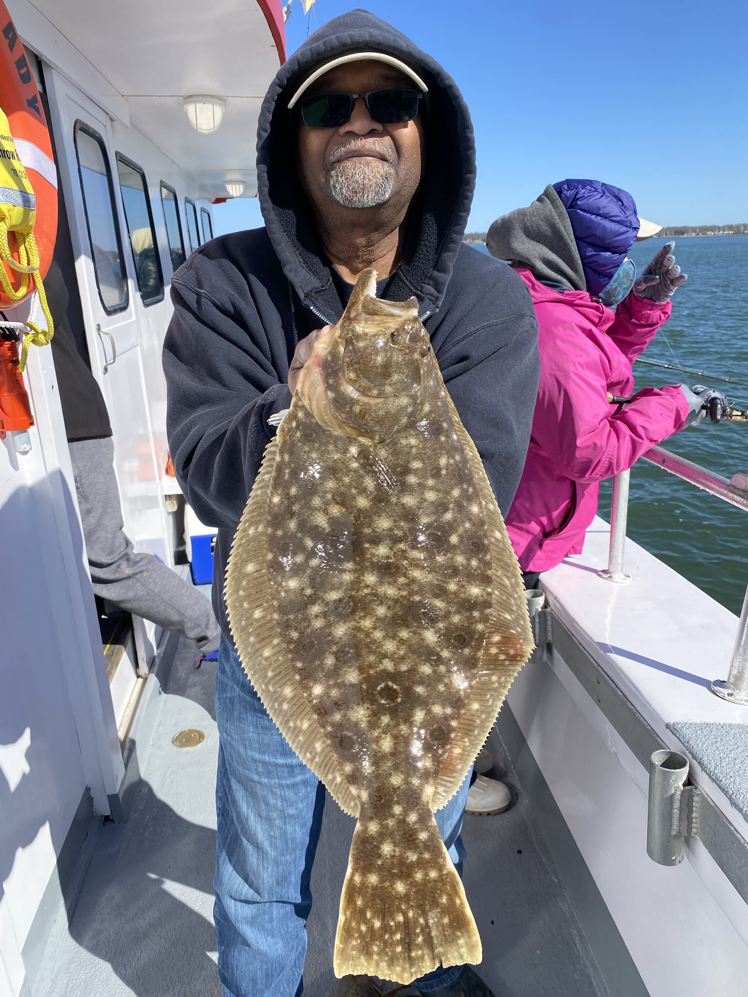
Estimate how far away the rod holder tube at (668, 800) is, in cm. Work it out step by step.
Edges: (670, 749), (663, 865)
Actual size ≈ 35.5 cm
Size in pixels = √((670 − 663)² + (865 − 749)²) = 116 px
Focal length ≈ 640 px
Depth = focal length × actual size ÷ size in pixels = 640 × 35.5 ÷ 116 = 195.9 cm
